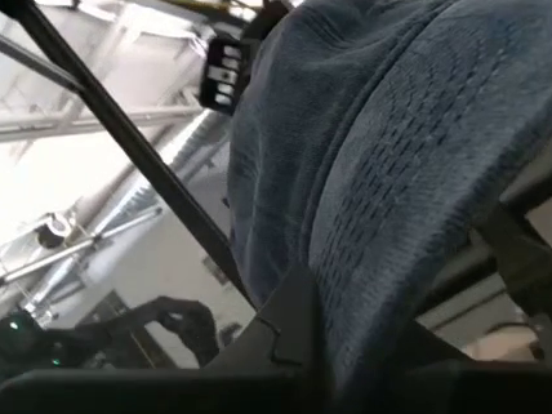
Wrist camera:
How far into the scene is pixel 103,292, counting from the camera, in centimetres? Number only.
489.1
Depth estimate for pixel 419,54, please. [centimetres] Number only.
9.5
Which is nearest the camera out of pixel 65,69 and pixel 297,187?
pixel 297,187
Of pixel 546,19 and pixel 270,181, which sits deeper in the scene?
pixel 270,181
How far away does pixel 395,103 sit from the point where this was shot, in centimetres? Number only.
9.4
